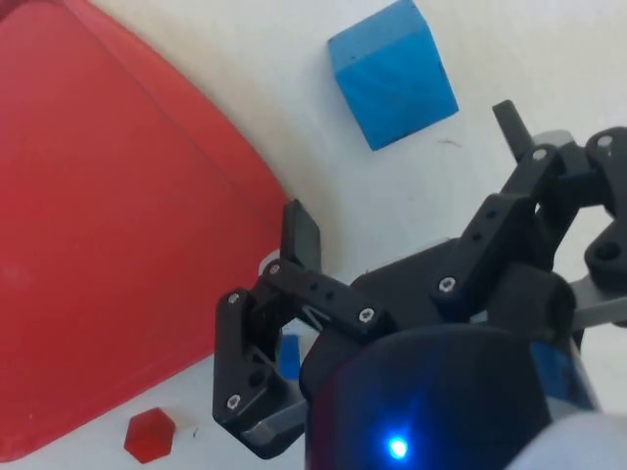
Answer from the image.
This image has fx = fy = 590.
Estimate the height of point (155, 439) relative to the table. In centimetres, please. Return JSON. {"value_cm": 2.5}
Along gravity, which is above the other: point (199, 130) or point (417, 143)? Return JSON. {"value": "point (199, 130)"}
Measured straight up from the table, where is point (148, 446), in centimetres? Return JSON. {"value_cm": 2.9}
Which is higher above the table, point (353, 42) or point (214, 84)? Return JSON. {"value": "point (353, 42)"}
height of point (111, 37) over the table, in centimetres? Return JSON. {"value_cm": 2.2}
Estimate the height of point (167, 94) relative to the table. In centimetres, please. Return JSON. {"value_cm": 2.7}
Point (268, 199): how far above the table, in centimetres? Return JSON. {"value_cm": 2.6}
